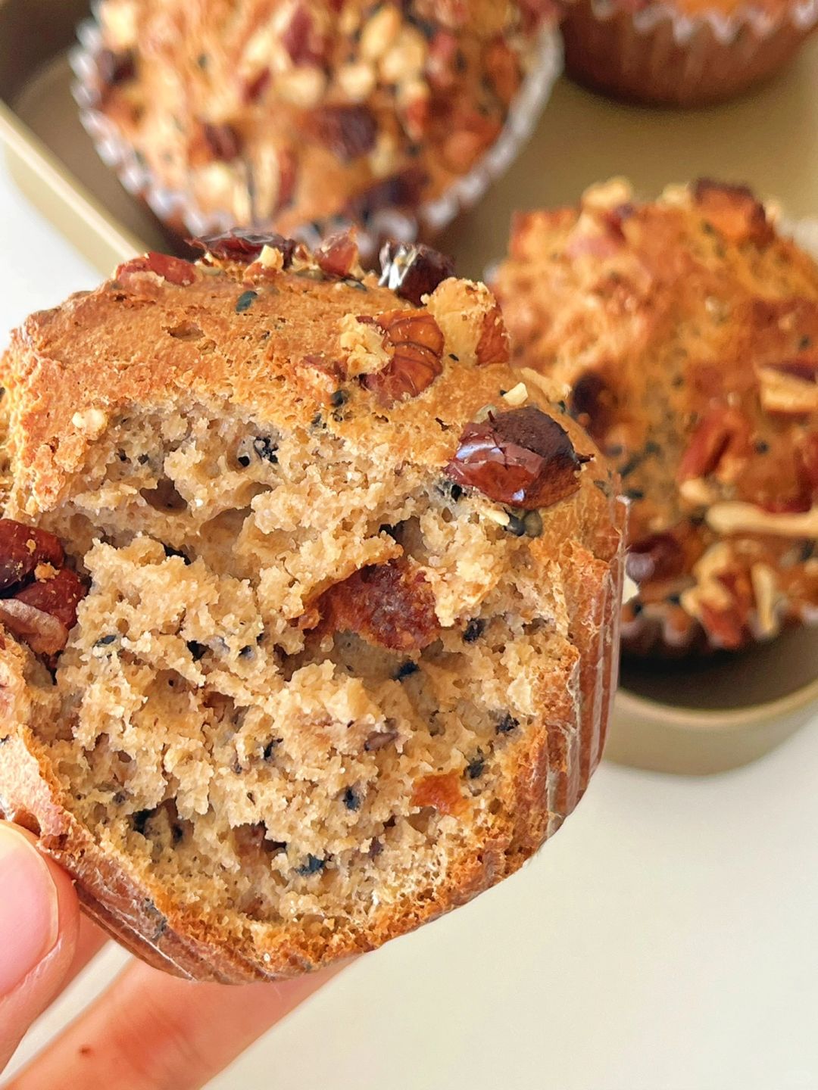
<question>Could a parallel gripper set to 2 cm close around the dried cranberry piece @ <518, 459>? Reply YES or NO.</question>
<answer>YES</answer>
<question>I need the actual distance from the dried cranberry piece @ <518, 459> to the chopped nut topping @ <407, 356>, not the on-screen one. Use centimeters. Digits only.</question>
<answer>1.5</answer>
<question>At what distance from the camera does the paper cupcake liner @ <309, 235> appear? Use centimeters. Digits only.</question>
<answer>23.5</answer>
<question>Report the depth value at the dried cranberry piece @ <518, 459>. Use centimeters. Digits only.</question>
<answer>14.1</answer>
